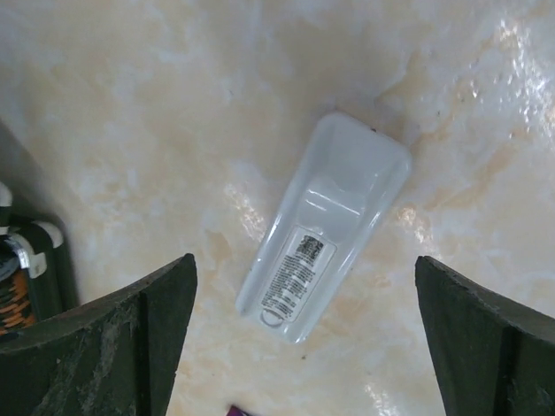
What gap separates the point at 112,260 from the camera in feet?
0.881

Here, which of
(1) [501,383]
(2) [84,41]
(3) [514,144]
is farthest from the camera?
(2) [84,41]

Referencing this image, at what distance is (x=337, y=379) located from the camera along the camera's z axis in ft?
0.802

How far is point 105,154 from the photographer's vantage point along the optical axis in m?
0.239

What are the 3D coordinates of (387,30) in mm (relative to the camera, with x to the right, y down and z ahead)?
(49, -79, 166)

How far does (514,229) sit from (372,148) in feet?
0.267

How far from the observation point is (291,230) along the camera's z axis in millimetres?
212

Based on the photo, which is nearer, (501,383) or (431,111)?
(501,383)

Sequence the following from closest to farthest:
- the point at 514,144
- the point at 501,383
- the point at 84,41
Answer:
the point at 501,383 < the point at 514,144 < the point at 84,41

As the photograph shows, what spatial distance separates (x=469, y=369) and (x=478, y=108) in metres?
0.119

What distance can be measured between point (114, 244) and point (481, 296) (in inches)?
9.09

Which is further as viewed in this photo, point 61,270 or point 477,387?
point 61,270

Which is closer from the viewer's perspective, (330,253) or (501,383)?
(501,383)

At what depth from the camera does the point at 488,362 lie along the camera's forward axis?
83 millimetres

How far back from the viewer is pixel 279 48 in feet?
0.604

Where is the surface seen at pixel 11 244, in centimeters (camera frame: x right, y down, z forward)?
(-15.5, 2.2, 23.8)

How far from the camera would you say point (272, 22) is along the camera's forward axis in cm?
18.1

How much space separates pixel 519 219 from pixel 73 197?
0.262 meters

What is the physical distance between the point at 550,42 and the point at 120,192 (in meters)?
0.238

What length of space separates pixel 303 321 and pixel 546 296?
12.9 centimetres

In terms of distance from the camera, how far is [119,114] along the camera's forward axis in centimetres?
22.6

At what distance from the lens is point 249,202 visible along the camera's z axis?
219mm

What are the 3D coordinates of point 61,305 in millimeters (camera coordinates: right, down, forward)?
(-145, 66, 271)
